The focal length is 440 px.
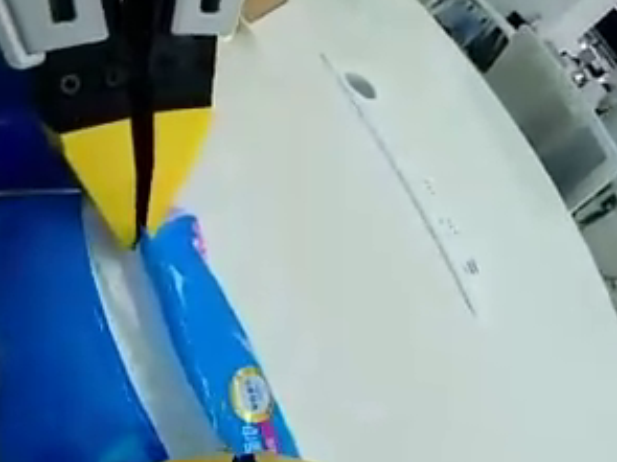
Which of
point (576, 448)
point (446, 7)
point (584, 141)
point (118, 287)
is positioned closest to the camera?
point (118, 287)

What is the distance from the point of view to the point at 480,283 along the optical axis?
385 millimetres

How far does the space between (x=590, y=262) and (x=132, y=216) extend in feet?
2.912

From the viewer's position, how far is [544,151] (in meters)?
0.906

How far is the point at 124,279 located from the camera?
5.37 inches

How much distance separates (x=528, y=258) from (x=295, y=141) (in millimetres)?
350

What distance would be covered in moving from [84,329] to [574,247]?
807mm

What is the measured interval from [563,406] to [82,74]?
50.1 cm

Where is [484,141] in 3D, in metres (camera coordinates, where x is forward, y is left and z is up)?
(0.627, -0.270, 0.136)

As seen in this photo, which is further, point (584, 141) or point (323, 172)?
point (584, 141)

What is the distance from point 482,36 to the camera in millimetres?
3925

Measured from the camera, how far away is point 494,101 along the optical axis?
2.807 ft

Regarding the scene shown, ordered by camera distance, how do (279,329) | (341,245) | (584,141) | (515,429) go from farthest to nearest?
(584,141) > (515,429) > (341,245) > (279,329)

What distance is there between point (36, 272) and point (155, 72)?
0.069 meters

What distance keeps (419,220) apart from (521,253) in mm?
211

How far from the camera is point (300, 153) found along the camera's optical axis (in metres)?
0.313

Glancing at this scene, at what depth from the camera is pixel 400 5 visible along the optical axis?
81.7 cm

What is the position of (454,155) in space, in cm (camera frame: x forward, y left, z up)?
(50.6, -17.7, 9.0)

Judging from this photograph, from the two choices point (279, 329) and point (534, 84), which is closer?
point (279, 329)

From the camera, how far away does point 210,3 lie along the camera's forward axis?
111 millimetres

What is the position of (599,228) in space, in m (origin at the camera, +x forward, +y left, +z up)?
(2.344, -1.839, 0.030)

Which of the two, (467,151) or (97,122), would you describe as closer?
(97,122)

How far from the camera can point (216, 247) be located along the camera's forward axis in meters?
0.224
